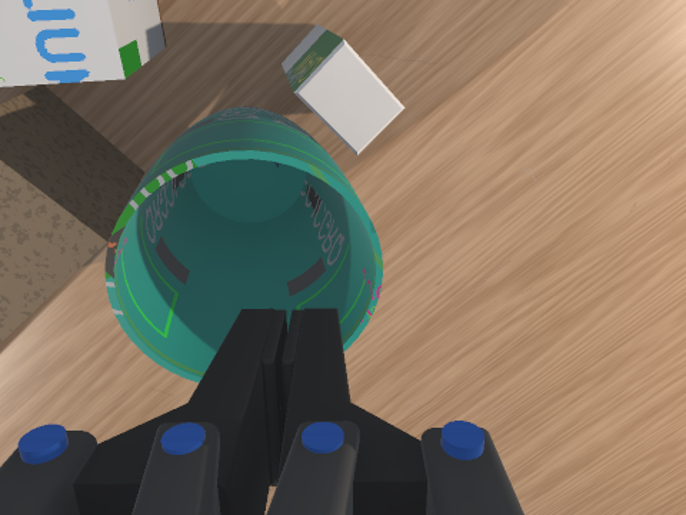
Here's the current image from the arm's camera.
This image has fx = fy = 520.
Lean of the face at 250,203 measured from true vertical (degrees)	90
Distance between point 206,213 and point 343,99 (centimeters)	8.0
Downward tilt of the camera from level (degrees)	61
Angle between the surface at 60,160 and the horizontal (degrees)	90
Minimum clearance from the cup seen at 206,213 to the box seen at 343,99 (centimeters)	0.5
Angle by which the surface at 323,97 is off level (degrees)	0
